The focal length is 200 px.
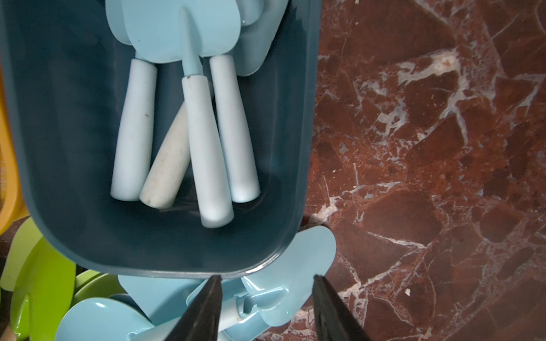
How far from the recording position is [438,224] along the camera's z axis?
19.1 cm

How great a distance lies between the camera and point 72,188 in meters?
0.132

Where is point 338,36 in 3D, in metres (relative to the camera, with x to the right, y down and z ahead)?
(0.053, -0.103, 0.164)

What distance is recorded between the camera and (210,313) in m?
0.076

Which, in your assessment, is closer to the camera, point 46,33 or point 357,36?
point 46,33

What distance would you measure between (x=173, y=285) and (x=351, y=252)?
0.546 ft

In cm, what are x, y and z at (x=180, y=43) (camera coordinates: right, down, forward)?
(-6.3, -8.0, 13.0)

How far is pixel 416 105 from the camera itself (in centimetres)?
17.4

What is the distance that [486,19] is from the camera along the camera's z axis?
0.165 m

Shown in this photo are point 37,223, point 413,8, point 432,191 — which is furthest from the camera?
point 432,191

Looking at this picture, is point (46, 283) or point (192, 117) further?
point (46, 283)

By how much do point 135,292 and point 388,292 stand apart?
238 mm

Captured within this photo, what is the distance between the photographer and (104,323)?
16.6 centimetres

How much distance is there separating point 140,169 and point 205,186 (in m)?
0.056

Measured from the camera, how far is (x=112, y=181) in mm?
153

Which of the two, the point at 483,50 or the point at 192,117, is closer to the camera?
the point at 192,117

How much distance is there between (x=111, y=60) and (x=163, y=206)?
0.119 metres

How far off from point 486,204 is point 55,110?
1.155 ft

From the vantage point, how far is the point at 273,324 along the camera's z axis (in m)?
0.171

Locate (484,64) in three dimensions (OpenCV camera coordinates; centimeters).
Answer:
(17.7, -8.3, 17.0)

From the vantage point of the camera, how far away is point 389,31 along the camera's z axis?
0.539 feet

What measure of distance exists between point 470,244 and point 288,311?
0.185 m

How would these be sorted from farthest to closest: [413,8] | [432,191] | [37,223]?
[432,191]
[413,8]
[37,223]
